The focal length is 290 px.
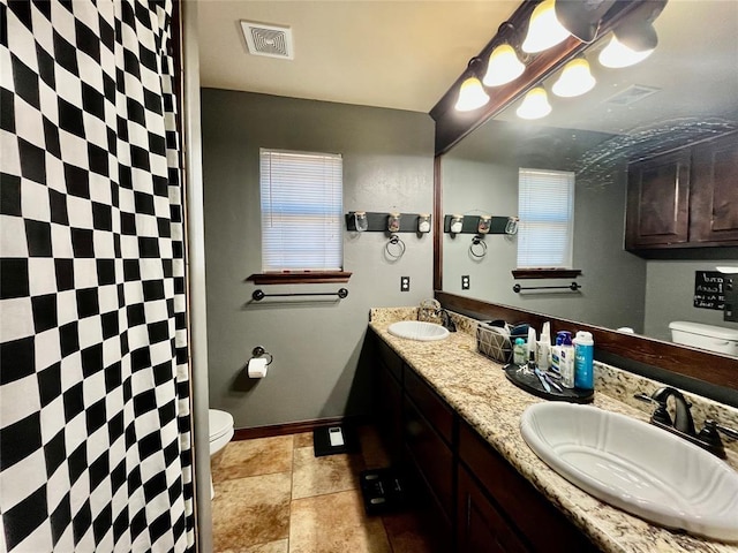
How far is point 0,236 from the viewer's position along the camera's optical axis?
377mm

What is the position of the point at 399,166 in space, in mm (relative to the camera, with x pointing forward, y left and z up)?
(2291, -243, 875)

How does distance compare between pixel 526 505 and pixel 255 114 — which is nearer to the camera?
pixel 526 505

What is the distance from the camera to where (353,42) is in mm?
1565

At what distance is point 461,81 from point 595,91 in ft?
2.82

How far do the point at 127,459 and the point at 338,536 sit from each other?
120 centimetres

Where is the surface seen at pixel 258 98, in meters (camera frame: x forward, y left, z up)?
(2.06, 0.79, 1.27)

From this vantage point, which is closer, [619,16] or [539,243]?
[619,16]

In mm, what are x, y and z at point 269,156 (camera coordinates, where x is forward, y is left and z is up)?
(2102, 727, 878)

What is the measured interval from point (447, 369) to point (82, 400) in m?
1.18

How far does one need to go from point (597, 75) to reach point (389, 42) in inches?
39.9

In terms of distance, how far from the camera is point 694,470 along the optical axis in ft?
2.26

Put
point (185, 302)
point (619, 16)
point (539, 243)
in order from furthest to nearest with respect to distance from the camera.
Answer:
point (539, 243) → point (619, 16) → point (185, 302)

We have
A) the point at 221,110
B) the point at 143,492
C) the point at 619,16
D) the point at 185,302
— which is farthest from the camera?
the point at 221,110

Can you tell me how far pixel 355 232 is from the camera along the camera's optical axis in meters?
2.22

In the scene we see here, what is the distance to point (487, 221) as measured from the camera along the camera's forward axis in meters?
2.04

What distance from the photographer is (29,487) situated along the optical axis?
1.30 feet

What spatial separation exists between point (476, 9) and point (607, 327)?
152cm

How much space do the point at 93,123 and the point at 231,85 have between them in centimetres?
183

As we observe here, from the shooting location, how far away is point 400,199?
7.54 ft

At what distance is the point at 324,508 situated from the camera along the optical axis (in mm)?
1530

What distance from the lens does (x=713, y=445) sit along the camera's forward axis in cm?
72

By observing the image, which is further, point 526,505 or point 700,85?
point 700,85
